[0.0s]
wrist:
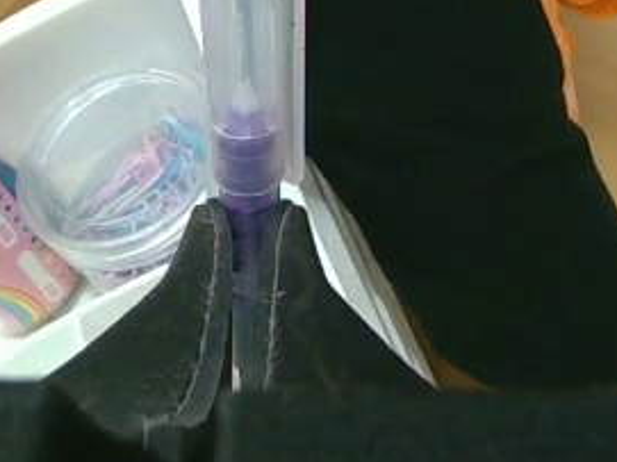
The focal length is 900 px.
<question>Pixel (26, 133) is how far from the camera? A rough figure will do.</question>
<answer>About 28 cm.</answer>
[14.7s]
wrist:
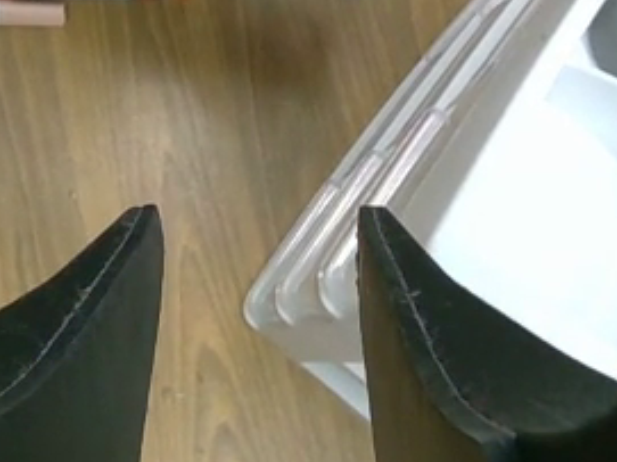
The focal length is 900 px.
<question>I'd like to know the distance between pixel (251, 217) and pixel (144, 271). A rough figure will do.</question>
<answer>About 30 cm apart.</answer>
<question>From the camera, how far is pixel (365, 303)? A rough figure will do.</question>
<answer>13 cm from the camera.</answer>
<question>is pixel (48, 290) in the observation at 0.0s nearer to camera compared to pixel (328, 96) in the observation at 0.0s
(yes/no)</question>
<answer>no</answer>
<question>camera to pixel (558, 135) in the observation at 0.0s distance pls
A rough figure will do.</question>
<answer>I'd say 22 cm.</answer>
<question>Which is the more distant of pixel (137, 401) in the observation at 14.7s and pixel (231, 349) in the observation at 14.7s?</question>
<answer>pixel (231, 349) in the observation at 14.7s</answer>
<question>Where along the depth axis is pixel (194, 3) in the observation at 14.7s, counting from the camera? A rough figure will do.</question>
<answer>About 44 cm from the camera.</answer>
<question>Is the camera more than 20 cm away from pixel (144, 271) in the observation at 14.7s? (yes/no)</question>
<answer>no</answer>
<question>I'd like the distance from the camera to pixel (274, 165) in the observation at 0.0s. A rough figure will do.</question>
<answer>It's about 13 cm away.</answer>
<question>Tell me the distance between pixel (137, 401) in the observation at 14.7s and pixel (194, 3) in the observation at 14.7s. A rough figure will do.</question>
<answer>It's about 34 cm.</answer>
